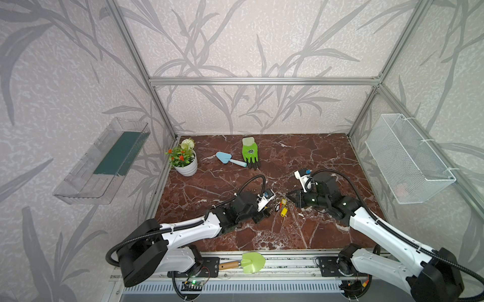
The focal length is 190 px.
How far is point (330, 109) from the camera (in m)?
1.131
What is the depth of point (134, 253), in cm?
43.9
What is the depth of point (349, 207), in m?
0.567
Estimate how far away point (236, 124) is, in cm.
120.9
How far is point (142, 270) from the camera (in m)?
0.407
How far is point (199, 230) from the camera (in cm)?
52.0
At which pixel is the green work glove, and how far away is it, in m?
(250, 149), 1.135 m
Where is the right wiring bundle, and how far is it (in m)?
(350, 288), 0.751 m
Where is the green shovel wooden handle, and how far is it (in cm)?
(251, 262), 75.2 cm
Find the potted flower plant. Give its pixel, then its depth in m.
(183, 158), 0.918 m
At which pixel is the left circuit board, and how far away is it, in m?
(190, 285), 0.726 m
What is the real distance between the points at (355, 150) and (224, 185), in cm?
86.5
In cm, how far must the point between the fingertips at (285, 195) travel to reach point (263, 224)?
19.8
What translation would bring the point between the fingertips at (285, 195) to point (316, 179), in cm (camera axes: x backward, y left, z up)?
16.0, -7.7, 8.9
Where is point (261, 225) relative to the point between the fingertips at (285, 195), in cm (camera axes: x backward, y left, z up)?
-7.7, 10.3, -16.0
